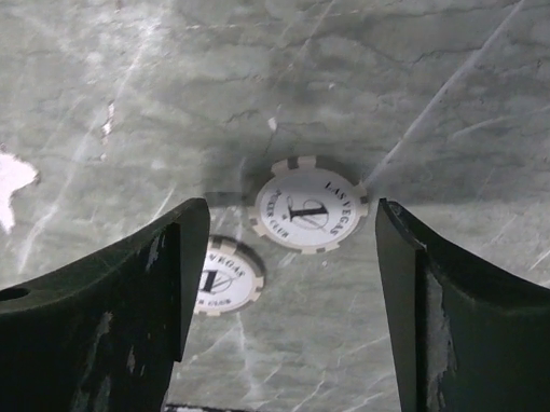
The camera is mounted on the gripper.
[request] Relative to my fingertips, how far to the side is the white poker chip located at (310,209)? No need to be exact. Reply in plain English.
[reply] 6 millimeters right.
